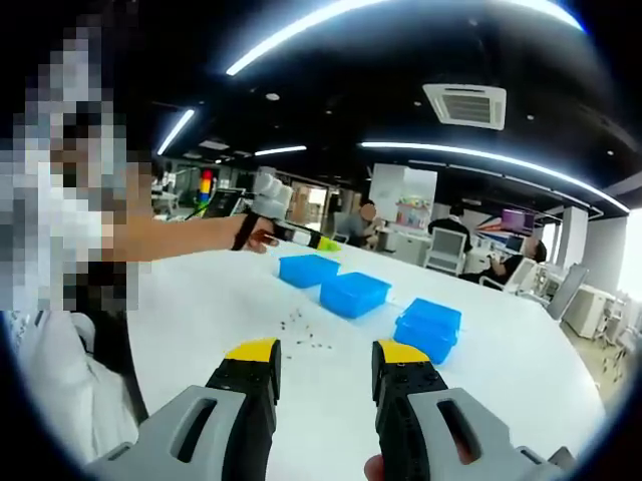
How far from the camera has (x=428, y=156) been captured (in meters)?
3.582

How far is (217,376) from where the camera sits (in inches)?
2.68

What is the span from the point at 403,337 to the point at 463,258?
2.257m

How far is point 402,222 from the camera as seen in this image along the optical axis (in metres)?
3.868

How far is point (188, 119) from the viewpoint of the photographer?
307.2cm

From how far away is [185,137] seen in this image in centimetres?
390.3

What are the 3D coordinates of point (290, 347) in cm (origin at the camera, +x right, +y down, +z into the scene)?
(-5.0, 15.5, 29.5)

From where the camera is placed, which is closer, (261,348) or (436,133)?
(261,348)

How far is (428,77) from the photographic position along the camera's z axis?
1433 millimetres

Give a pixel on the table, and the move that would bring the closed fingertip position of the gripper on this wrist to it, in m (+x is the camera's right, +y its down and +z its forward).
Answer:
(210, 302), offset (-0.237, 0.058, 0.244)

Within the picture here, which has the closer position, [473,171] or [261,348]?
[261,348]

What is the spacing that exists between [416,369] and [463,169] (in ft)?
15.794

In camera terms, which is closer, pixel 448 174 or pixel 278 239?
pixel 278 239

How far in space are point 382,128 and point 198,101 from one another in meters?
3.241

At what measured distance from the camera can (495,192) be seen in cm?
353.9

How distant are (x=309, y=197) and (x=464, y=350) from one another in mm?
4352

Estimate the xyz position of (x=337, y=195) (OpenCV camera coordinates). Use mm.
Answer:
(298, -1040, 4379)

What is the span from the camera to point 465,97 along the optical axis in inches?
53.59
